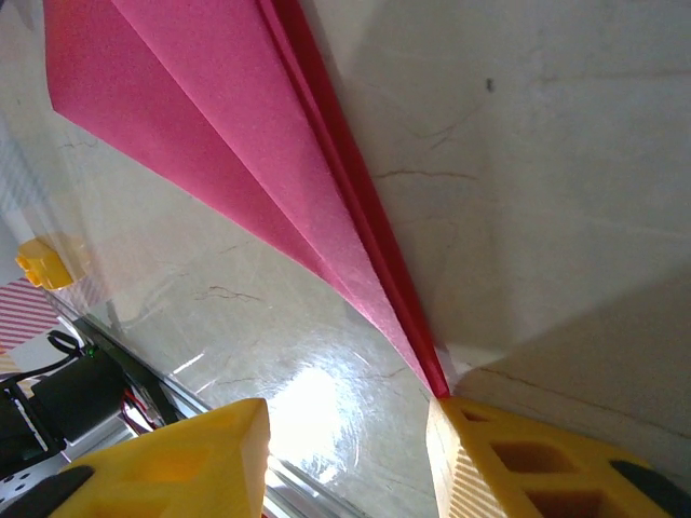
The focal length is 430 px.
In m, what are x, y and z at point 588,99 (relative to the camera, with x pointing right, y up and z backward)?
(0.028, 0.018, -0.047)

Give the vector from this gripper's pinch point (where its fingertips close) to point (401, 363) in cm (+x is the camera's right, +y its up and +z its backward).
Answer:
(1.2, 1.2, -0.2)

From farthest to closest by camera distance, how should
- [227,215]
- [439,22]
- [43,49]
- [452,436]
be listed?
[43,49]
[227,215]
[452,436]
[439,22]

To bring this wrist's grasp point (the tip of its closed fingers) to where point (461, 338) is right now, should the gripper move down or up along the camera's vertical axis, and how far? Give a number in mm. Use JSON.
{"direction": "up", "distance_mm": 21}

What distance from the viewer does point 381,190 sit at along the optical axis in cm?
7.4

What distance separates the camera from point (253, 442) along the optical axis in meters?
0.080

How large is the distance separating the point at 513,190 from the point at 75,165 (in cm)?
20.3

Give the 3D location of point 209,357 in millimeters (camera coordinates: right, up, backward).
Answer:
(-60, -45, -194)

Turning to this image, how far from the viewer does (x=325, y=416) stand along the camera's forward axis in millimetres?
137

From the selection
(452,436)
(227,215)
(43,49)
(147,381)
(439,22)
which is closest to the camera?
(439,22)

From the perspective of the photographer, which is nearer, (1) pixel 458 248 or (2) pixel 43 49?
(1) pixel 458 248

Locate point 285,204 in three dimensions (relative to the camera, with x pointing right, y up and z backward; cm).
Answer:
(-1.2, 1.2, -9.2)

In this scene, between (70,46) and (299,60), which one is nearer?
(299,60)

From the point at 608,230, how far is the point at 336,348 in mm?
74

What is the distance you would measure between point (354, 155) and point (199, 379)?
0.627 feet

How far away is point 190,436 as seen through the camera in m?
0.073

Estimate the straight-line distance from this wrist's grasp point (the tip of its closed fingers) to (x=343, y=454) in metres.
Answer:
0.059

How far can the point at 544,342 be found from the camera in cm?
6.6

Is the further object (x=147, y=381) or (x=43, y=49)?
(x=147, y=381)

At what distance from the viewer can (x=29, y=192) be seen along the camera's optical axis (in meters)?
0.301

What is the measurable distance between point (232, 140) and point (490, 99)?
59 mm

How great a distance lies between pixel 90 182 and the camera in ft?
0.624

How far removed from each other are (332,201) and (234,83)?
0.030 m

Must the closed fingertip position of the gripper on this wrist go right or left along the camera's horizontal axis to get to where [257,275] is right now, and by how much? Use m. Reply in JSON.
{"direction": "left", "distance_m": 0.025}

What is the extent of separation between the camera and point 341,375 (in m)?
0.117

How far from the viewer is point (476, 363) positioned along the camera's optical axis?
79 mm
